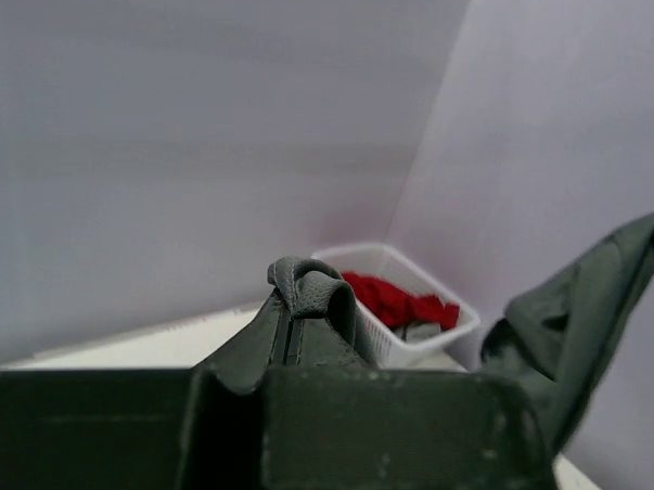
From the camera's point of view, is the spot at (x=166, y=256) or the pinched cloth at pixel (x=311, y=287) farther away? the spot at (x=166, y=256)
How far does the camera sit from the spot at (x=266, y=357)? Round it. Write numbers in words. nine centimetres
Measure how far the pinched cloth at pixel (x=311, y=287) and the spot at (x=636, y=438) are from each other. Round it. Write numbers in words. eighty-nine centimetres
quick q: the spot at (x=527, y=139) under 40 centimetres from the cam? no
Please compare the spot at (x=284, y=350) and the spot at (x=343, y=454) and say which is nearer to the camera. the spot at (x=343, y=454)
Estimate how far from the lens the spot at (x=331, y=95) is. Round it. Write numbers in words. eighty-two centimetres
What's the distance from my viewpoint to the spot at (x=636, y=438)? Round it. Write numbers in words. seventy-five centimetres
